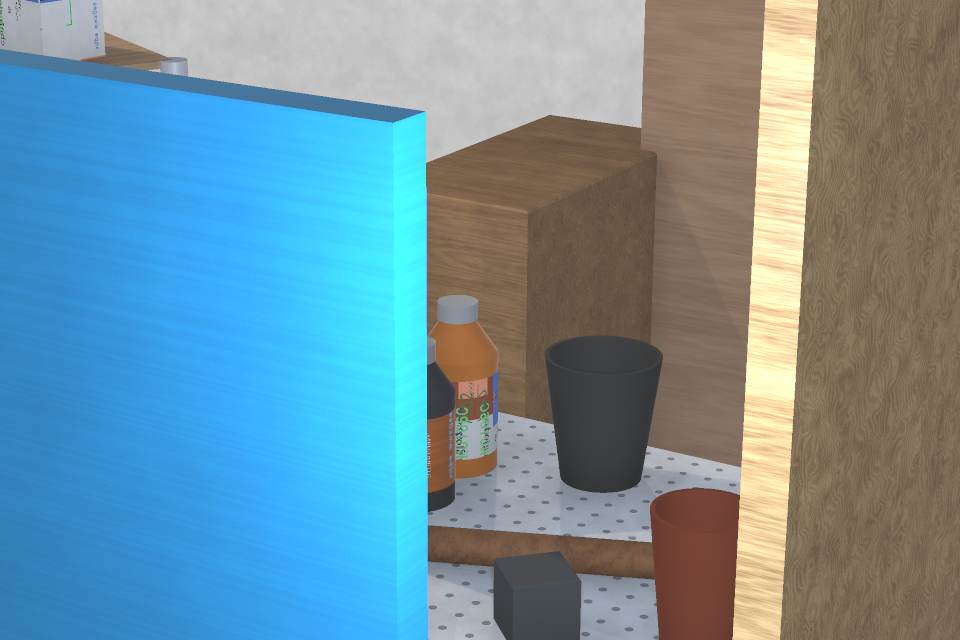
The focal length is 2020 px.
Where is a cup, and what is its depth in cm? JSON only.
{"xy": [602, 409], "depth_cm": 145.3}
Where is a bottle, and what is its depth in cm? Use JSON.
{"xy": [470, 383], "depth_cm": 148.5}
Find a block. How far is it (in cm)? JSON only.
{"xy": [537, 597], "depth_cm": 124.6}
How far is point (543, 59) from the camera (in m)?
4.21
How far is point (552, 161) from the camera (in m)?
2.97
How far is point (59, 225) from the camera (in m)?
0.76
